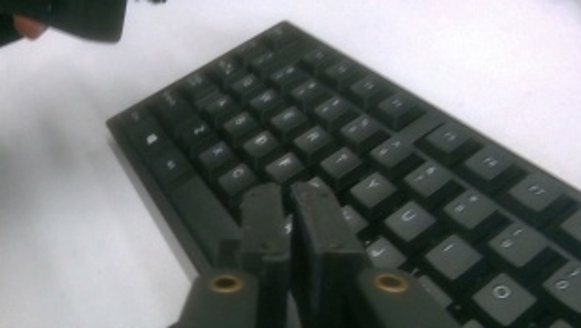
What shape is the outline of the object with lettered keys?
It looks like a rectangle with slightly rounded corners.
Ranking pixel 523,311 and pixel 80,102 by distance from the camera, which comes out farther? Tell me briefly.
Pixel 80,102, I'd say.
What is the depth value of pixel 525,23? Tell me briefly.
10.4 inches.
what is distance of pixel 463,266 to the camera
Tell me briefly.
Its depth is about 5.4 inches.
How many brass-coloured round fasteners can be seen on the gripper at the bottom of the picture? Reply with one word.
Two
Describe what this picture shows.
A dark keyboard lies at an angle on a white surface, with the two black fingers of a gripper reaching over it and part of another dark object at the top left.
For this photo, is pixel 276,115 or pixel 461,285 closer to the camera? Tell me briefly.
Pixel 461,285 is the nearer one.
